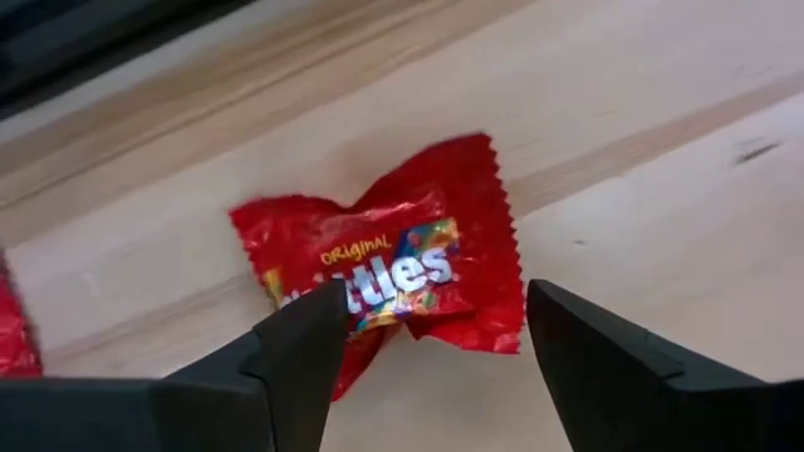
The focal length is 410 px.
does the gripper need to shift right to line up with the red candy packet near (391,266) no
